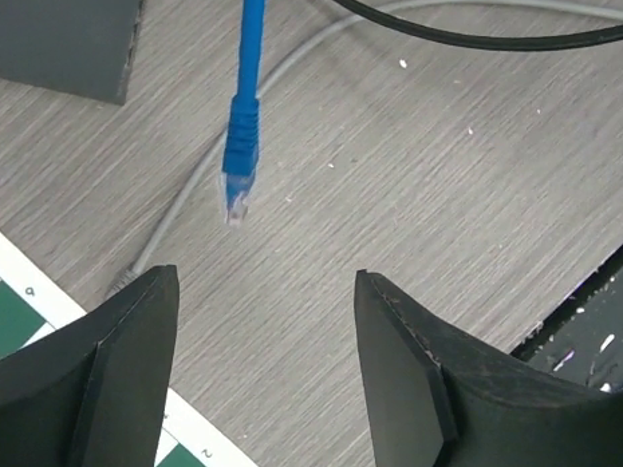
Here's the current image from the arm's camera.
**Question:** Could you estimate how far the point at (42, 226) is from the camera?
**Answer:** 33.9cm

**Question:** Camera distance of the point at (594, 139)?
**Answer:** 39.8cm

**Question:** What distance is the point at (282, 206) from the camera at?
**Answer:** 36.4cm

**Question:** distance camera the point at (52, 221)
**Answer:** 34.0cm

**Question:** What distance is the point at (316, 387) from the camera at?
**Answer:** 37.4cm

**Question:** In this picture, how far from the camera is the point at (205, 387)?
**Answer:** 36.2cm

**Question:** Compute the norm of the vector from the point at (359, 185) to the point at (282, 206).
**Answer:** 5.2cm

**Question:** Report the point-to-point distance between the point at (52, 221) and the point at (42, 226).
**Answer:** 0.7cm

